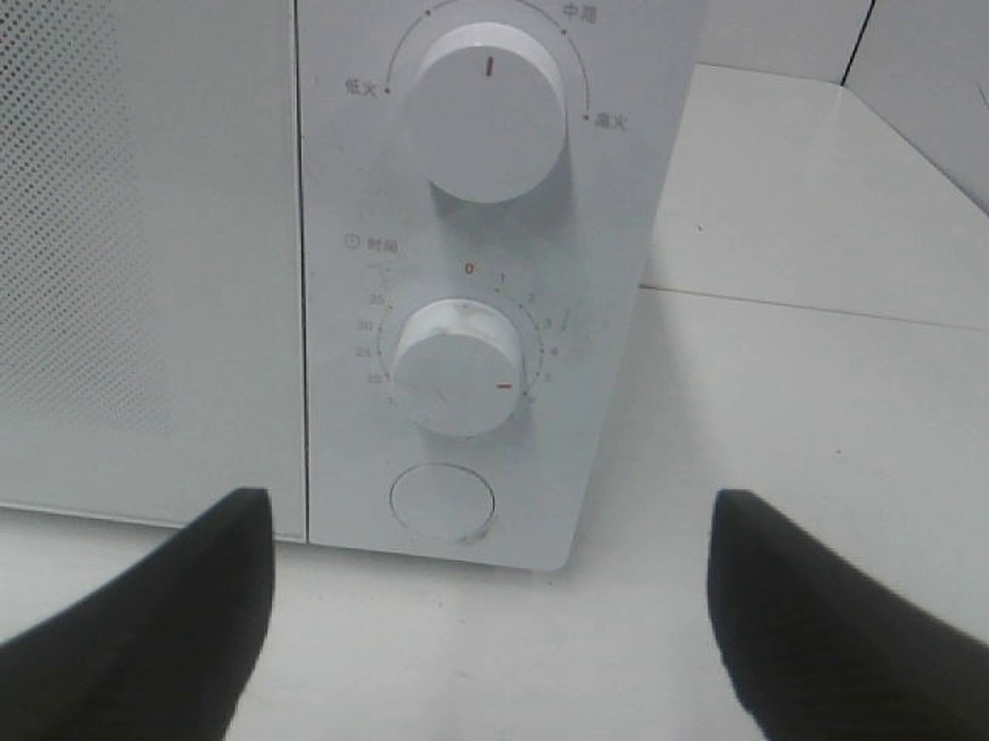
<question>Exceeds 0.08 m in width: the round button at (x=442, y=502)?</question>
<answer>No</answer>
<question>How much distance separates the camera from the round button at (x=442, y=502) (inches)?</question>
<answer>Somewhere near 10.3 in.</answer>
